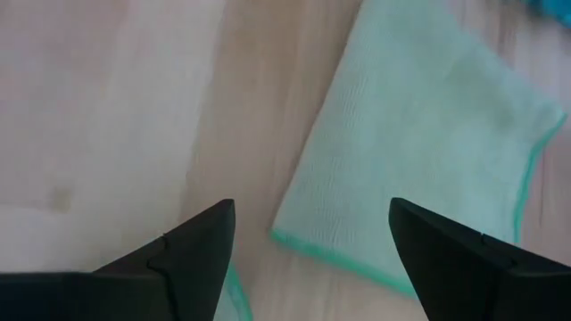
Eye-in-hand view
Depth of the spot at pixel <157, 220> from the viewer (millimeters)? It's about 143 mm away.
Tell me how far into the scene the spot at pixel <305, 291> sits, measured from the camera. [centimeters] It's about 17.0 cm away.
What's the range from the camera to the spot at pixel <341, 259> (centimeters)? Approximately 18.0 cm.
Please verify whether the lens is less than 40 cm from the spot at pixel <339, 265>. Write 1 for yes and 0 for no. 1
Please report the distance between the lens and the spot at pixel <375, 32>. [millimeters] I'd say 204 mm.
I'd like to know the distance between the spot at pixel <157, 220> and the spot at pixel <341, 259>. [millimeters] That's roughly 109 mm.
